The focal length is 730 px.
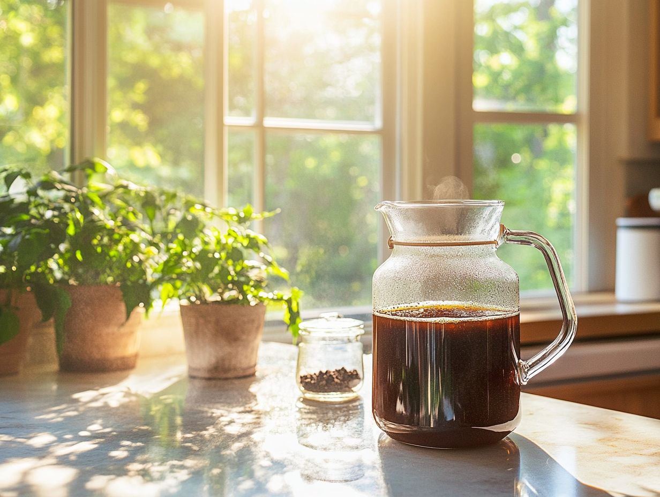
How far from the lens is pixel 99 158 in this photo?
1.58m

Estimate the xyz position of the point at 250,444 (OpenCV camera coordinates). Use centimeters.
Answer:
(-10, 24, 88)

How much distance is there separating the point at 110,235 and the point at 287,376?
1.30ft

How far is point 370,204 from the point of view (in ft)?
6.57

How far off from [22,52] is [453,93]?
1.11 meters

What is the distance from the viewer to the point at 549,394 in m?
1.78

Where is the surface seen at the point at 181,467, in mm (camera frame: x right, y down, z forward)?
(-160, 237, 789)

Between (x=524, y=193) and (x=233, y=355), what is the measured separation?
1.27 metres

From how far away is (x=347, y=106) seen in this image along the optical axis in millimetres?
1971

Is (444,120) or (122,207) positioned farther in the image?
(444,120)

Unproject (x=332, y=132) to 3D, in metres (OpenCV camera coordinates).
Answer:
(0.01, -0.31, 1.93)

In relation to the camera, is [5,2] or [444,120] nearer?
[5,2]

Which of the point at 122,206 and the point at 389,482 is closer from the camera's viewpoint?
the point at 389,482

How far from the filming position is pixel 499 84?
2.17 m

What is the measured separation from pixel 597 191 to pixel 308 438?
1.67m

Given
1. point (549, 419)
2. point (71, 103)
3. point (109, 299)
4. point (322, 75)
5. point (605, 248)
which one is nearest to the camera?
point (549, 419)

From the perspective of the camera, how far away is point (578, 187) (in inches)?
90.2

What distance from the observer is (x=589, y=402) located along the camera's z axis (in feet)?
6.00

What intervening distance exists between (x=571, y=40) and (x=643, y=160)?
1.45 ft

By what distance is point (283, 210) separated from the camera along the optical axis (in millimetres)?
1890

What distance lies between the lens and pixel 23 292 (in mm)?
1237

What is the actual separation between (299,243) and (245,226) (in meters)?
0.59

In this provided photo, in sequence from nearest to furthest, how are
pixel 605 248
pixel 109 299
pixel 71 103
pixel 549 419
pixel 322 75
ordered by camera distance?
pixel 549 419 → pixel 109 299 → pixel 71 103 → pixel 322 75 → pixel 605 248
